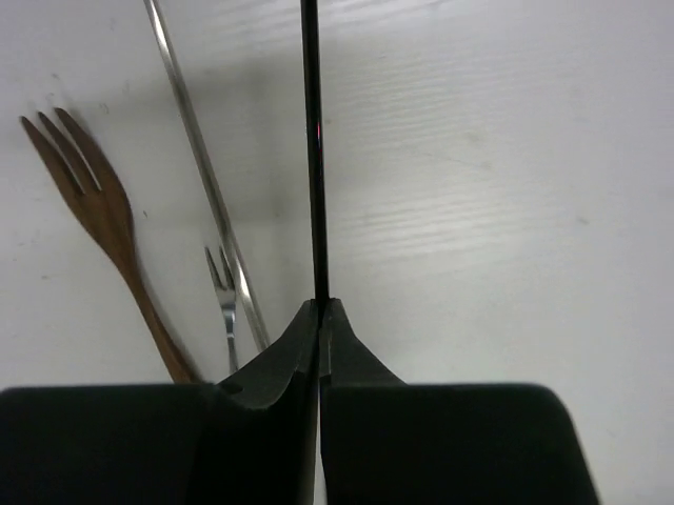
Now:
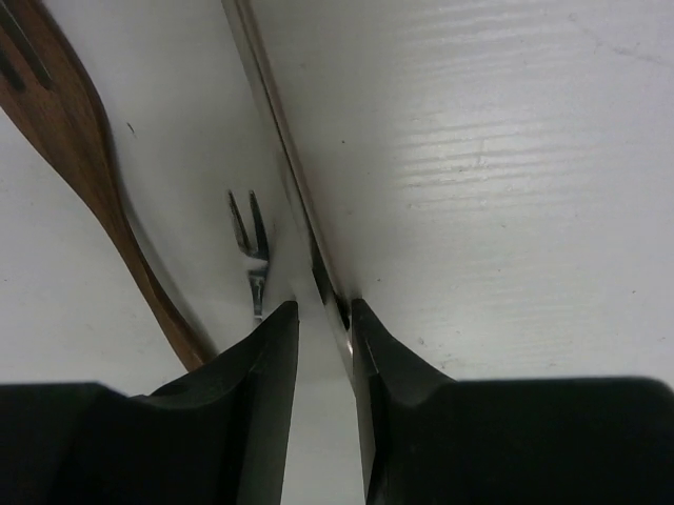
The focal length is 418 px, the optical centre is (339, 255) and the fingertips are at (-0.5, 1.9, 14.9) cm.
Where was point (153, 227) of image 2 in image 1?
[156, 280]
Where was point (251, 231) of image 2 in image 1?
[222, 275]
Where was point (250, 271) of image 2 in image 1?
[222, 306]
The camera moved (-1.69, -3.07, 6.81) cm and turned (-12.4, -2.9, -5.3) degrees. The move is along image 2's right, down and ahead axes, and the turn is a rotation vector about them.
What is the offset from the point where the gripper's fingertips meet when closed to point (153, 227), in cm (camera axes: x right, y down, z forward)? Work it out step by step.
In image 1: (156, 280)
Lens distortion: small
With the camera's turn undone = (156, 280) rotated by (12.4, 2.9, 5.3) degrees = (181, 173)
Disparity in y = 173 - 227 = -54 px
Pixels from centre = 173 - 255 = -82 px
Depth = (focal length * move down - pixels from centre * move ahead) / disparity = (418 * (-3.07) - (-82) * 6.81) / (-54) = (-1283.26 - (-558.42)) / (-54) = -724.84 / (-54) = 13.4 cm
Right of the camera = (x - centre x) * depth / focal length = (153 - 339) * 13.4 / 418 = -6.0 cm
Down from the camera = (y - centre y) * depth / focal length = (227 - 255) * 13.4 / 418 = -0.9 cm
Offset = (right, down, depth) - fingertips = (-6.0, -0.9, 13.4) - (-0.5, 1.9, 14.9) = (-5.5, -2.8, -1.5) cm
Between the fingers? no
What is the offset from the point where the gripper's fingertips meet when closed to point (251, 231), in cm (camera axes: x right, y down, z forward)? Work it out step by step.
In image 1: (222, 275)
Lens distortion: small
With the camera's turn undone = (222, 275) rotated by (12.4, 2.9, 5.3) degrees = (246, 174)
Disparity in y = 174 - 231 = -57 px
Pixels from centre = 174 - 255 = -81 px
Depth = (focal length * move down - pixels from centre * move ahead) / disparity = (418 * (-3.07) - (-81) * 6.81) / (-57) = (-1283.26 - (-551.61)) / (-57) = -731.65 / (-57) = 12.8 cm
Right of the camera = (x - centre x) * depth / focal length = (251 - 339) * 12.8 / 418 = -2.7 cm
Down from the camera = (y - centre y) * depth / focal length = (231 - 255) * 12.8 / 418 = -0.7 cm
Offset = (right, down, depth) - fingertips = (-2.7, -0.7, 12.8) - (-0.5, 1.9, 14.9) = (-2.2, -2.6, -2.1) cm
Between the fingers? no
